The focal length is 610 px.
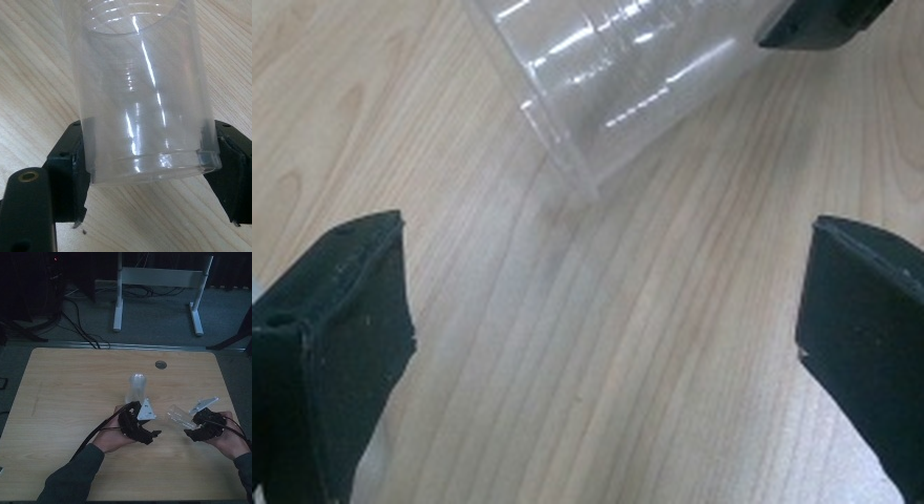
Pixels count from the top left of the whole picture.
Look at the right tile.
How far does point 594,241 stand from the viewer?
214 millimetres

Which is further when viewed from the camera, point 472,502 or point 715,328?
point 715,328

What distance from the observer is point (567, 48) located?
6.34 inches

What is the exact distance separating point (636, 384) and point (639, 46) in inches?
3.91

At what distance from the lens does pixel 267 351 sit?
0.065 m

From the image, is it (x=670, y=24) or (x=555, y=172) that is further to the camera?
(x=555, y=172)

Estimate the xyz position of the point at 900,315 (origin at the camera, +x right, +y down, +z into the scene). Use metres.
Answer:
(0.040, 0.008, 0.081)

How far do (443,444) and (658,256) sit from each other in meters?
0.092

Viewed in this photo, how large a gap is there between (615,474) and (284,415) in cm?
12.3

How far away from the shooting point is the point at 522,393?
0.188m

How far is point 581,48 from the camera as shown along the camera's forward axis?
162mm

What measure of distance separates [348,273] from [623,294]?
131mm

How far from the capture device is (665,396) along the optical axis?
0.185 meters

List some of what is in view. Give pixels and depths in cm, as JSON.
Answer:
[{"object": "held cup", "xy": [628, 32], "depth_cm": 16.7}]

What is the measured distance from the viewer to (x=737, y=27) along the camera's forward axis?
0.588ft

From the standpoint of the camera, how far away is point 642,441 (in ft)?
0.586

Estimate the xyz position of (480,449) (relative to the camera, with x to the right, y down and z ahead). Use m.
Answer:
(-0.032, 0.059, 0.180)

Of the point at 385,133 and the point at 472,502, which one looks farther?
the point at 385,133
